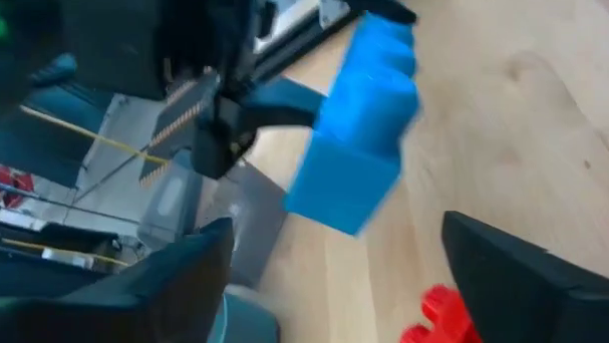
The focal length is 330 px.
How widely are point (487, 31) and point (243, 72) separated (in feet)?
0.873

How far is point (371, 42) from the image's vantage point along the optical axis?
126mm

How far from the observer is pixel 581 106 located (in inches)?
9.28

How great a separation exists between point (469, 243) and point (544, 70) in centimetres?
25.6

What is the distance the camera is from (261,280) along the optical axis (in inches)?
14.71

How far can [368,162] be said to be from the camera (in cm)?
9.6

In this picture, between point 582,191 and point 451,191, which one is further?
point 451,191

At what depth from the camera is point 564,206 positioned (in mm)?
216

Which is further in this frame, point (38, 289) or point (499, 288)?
point (38, 289)

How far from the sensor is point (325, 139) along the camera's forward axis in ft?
0.313

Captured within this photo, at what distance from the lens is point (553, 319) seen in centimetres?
5.9

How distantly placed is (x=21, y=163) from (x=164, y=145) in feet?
5.021

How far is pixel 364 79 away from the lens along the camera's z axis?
0.094 meters

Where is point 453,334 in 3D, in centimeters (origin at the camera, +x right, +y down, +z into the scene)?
(9.0, 9.8, 19.1)

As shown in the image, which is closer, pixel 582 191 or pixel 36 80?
pixel 36 80

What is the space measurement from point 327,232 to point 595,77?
0.836 feet

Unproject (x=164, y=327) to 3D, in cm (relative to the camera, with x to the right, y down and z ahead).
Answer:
(-2.7, 3.0, 6.3)

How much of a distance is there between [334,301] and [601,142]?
238 millimetres

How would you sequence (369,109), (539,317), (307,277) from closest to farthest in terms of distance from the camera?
(539,317) < (369,109) < (307,277)

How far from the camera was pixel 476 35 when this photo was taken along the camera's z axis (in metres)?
0.326

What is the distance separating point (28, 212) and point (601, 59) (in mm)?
4223

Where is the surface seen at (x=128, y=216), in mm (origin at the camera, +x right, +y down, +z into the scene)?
(-1729, 439, 3184)

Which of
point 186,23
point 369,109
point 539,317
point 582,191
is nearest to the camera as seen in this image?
point 539,317
